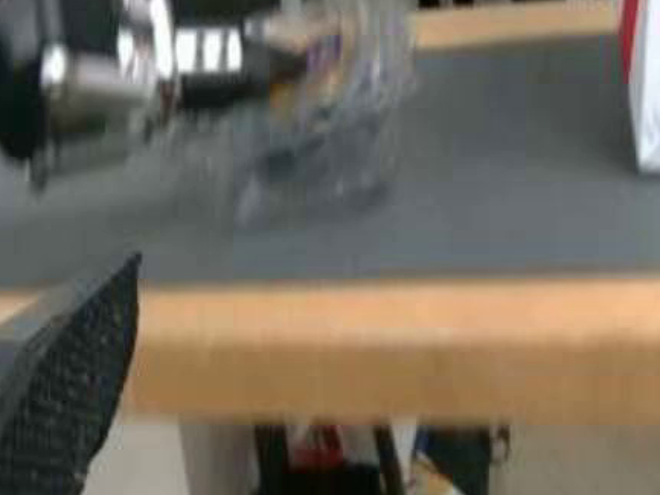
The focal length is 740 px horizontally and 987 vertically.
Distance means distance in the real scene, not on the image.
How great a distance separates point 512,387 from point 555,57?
1.216ft

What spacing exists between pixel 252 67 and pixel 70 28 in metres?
0.064

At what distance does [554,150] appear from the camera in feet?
1.122

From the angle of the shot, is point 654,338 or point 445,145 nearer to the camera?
point 654,338

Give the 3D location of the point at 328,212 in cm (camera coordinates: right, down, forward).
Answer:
(0.1, -1.1, 31.0)

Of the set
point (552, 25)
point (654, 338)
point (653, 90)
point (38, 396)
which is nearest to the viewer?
point (38, 396)

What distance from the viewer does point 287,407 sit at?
22.8 cm

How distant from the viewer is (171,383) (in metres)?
0.236

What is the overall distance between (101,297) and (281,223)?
0.199m

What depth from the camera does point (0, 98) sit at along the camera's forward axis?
10.26 inches

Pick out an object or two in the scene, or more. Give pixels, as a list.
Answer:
- container [334, 105]

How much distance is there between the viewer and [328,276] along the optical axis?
0.255 m

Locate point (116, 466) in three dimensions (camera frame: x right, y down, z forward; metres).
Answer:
(-0.321, 0.252, 1.151)

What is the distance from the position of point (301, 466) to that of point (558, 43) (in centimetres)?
99.7

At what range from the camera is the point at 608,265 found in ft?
0.763

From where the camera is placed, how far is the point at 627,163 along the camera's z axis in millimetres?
312

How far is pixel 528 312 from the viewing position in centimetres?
21.6

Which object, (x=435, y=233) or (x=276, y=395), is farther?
(x=435, y=233)
